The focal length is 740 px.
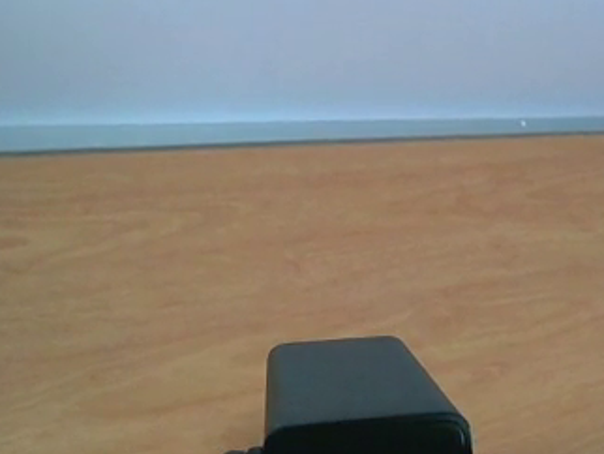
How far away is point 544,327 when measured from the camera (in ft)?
1.99

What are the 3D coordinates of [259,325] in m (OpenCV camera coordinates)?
(-0.028, 0.068, 0.511)

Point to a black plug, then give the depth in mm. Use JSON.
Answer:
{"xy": [357, 391], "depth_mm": 103}

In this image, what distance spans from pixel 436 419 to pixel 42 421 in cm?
38.4

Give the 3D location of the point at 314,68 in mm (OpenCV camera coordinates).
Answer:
(11, -124, 579)

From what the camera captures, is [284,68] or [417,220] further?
[417,220]

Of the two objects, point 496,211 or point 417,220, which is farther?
point 496,211

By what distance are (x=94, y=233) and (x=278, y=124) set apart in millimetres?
193

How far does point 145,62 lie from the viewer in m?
0.52

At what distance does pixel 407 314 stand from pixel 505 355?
0.291 feet

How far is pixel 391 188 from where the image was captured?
63.1 centimetres

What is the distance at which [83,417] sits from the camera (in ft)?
1.43

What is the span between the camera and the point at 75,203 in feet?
1.69

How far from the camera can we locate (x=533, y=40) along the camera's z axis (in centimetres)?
64.6

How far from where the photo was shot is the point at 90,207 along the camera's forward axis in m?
0.52

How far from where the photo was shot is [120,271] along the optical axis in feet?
1.63

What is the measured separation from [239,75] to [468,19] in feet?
0.63

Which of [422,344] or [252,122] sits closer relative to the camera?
[422,344]
